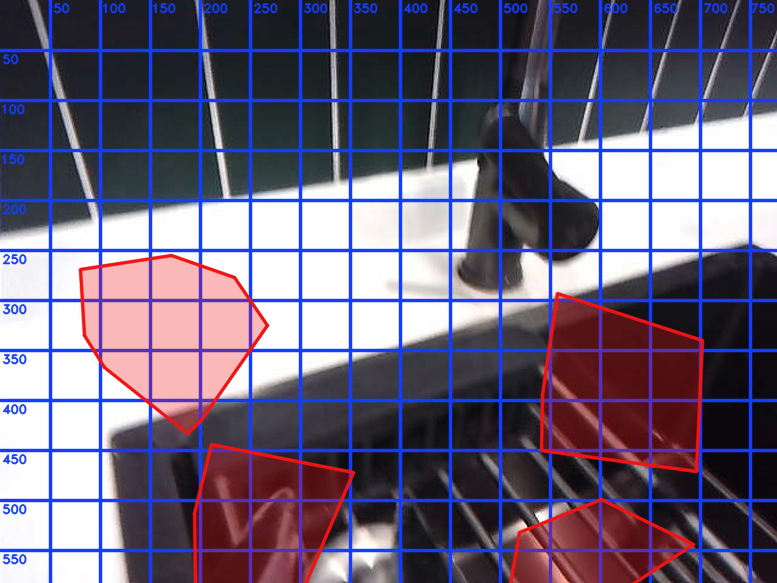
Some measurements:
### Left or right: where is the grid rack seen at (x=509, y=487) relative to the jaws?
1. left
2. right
2

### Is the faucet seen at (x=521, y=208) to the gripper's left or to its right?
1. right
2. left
1

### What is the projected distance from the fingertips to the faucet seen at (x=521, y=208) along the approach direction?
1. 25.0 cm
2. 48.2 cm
1

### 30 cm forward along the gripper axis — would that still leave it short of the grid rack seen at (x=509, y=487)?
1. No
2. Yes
1

